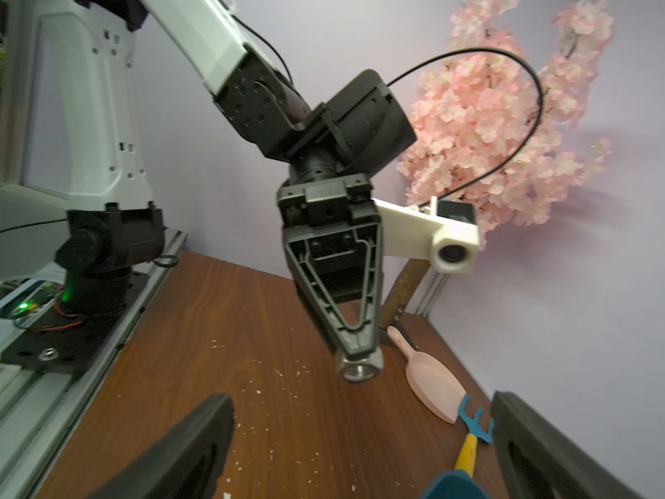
1. If I wanted my jaws lined up with the dark base plate @ <76, 342>, how far would I slide sideways in millimeters?
347 mm to the left
2. how far forward along the tool axis is the dark base plate @ <76, 342> relative to the finger tips
[millimeters]
196 mm
